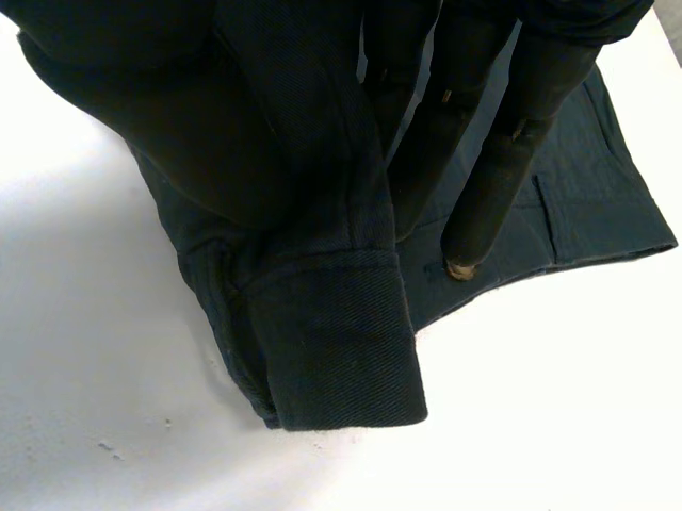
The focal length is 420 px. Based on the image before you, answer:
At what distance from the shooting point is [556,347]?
241mm

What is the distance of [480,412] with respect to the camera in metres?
0.201

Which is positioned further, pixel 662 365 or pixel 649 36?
pixel 649 36

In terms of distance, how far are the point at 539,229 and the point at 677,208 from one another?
0.242m

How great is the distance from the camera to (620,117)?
390mm

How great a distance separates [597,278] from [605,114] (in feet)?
0.559

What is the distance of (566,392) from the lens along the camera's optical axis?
23.3 centimetres

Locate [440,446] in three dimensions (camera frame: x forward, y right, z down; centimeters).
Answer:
(18.1, 4.5, 8.4)

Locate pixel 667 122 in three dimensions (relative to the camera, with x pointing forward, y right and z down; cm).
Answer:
(46.7, 37.1, -14.5)

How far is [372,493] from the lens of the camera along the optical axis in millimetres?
166

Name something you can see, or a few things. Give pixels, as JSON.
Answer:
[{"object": "cuffed hem", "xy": [336, 341]}]

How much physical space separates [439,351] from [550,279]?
106 millimetres

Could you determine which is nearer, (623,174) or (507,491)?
(507,491)

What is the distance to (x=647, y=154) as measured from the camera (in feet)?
1.316

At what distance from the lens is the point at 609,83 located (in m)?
0.398

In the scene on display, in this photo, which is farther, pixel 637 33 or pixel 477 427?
pixel 637 33

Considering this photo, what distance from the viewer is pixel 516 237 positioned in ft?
0.838

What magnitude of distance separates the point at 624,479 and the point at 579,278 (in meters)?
0.118
